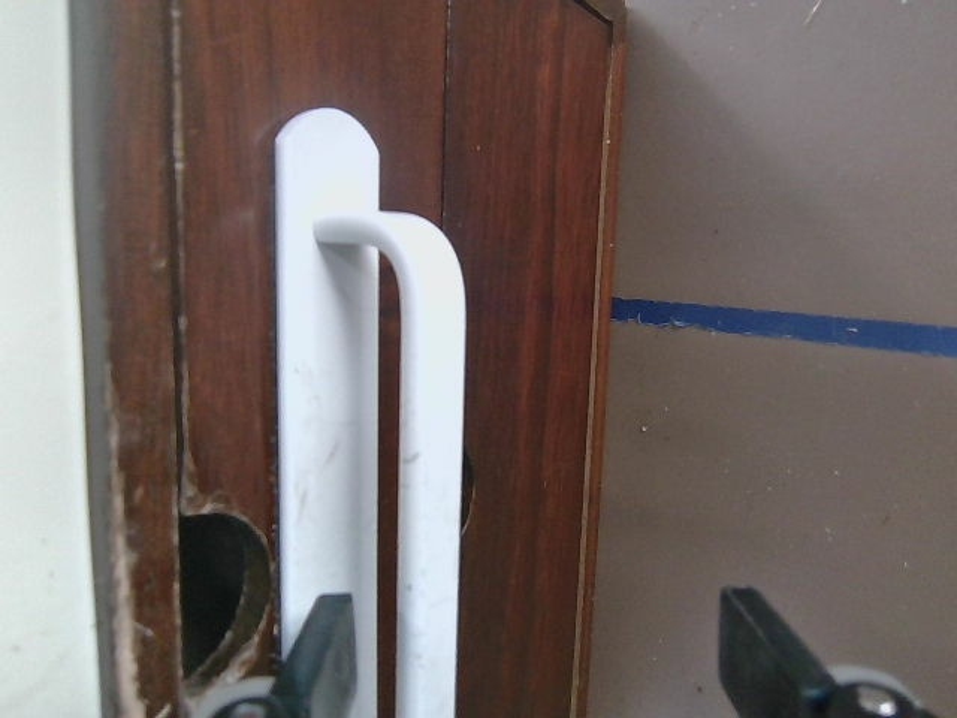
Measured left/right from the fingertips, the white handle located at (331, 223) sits 1.7 inches left.
